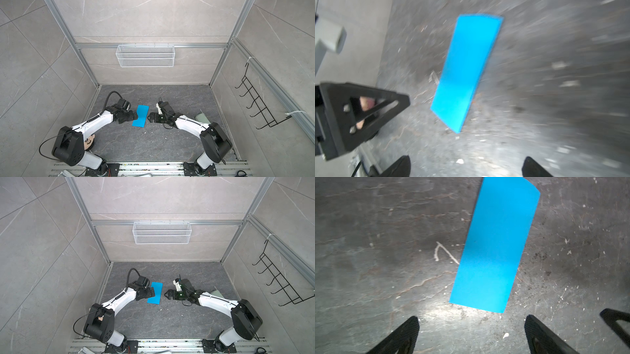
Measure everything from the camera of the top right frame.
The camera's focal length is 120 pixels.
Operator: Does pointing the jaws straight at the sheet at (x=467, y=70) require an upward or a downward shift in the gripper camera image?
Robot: up
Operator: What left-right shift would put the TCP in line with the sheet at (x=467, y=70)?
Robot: right: 0.2 inches
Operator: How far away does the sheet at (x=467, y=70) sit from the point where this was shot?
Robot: roughly 8.8 inches
